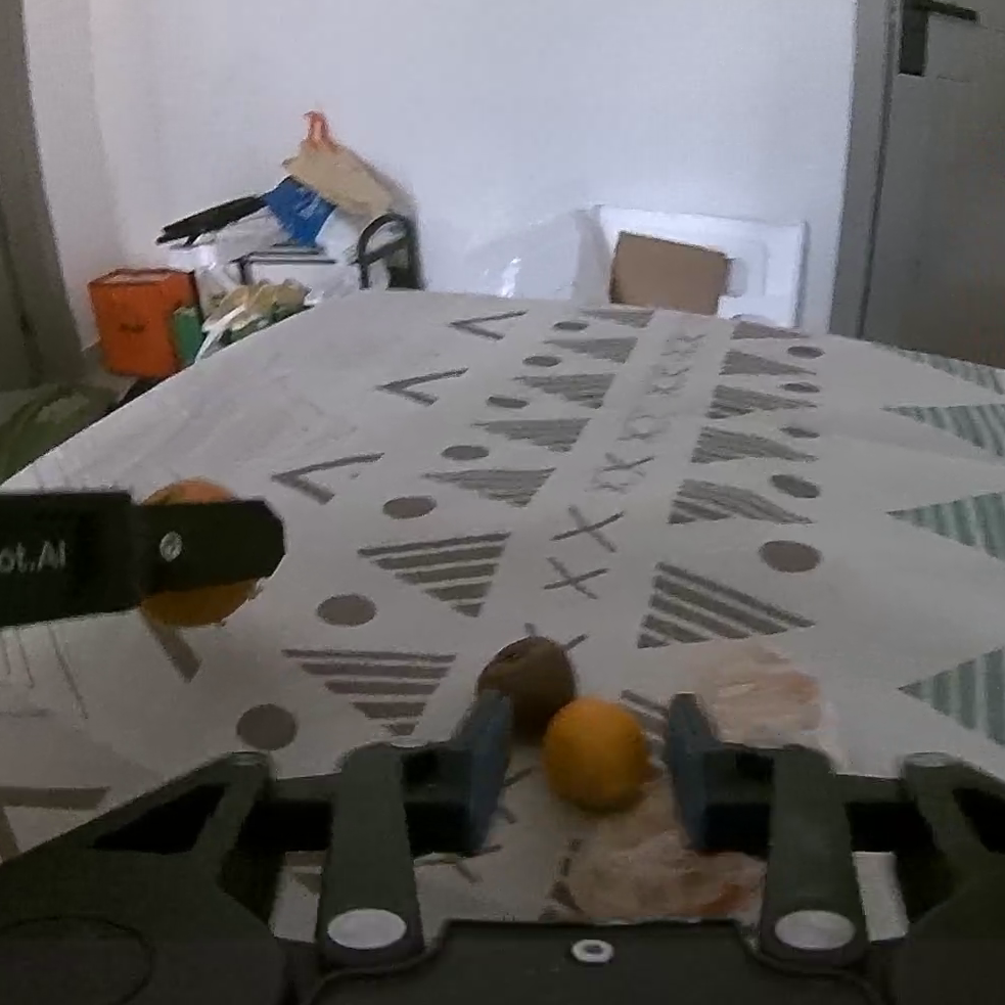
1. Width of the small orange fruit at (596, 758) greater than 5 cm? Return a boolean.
false
